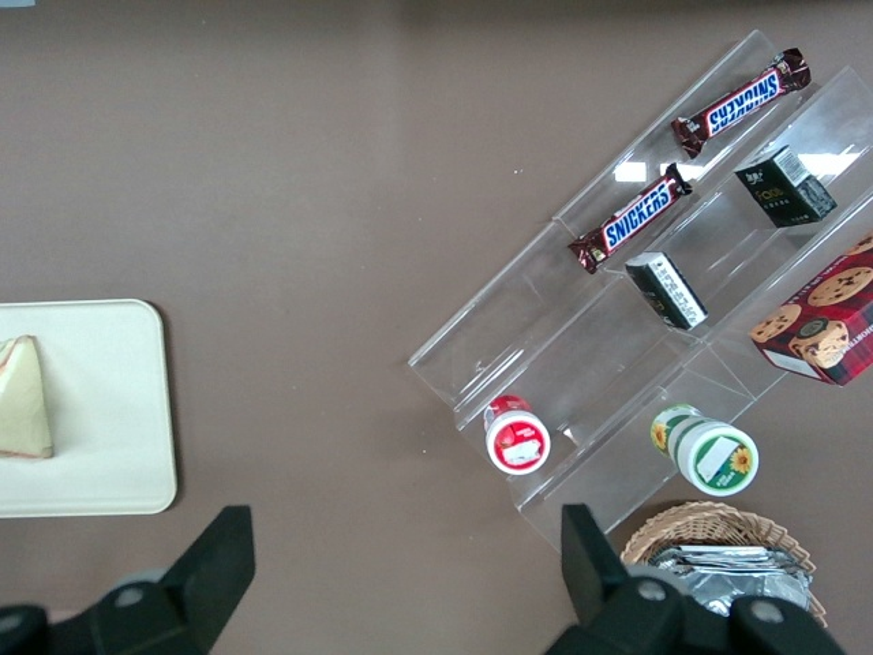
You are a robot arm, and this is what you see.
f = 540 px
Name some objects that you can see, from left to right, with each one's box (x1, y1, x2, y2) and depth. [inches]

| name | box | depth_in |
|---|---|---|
| clear acrylic tray | [409, 31, 873, 546] | 24.2 |
| chocolate candy bar | [569, 164, 692, 273] | 20.6 |
| round wicker basket | [621, 502, 827, 626] | 24.5 |
| small black box | [626, 252, 708, 330] | 17.8 |

